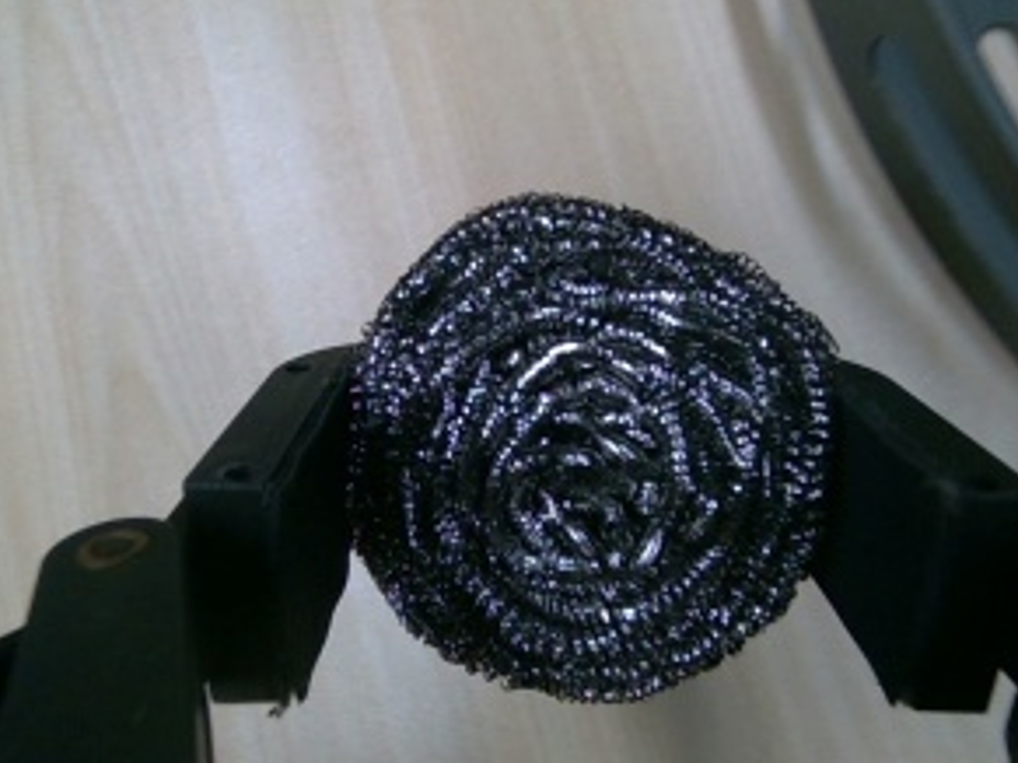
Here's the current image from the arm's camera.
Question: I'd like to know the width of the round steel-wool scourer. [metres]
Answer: Approx. 0.045 m

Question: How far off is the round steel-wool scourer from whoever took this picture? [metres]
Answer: Approx. 0.066 m

